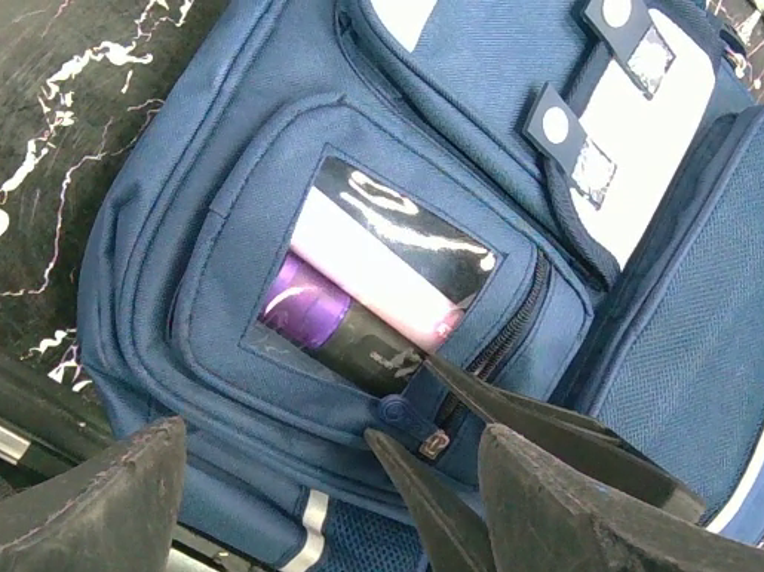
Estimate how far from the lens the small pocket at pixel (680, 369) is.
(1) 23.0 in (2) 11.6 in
2
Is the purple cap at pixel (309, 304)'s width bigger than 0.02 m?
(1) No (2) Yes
2
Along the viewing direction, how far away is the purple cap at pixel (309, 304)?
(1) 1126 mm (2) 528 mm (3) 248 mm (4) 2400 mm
3
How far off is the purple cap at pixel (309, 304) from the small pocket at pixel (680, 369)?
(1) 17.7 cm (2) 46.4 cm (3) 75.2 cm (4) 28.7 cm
1
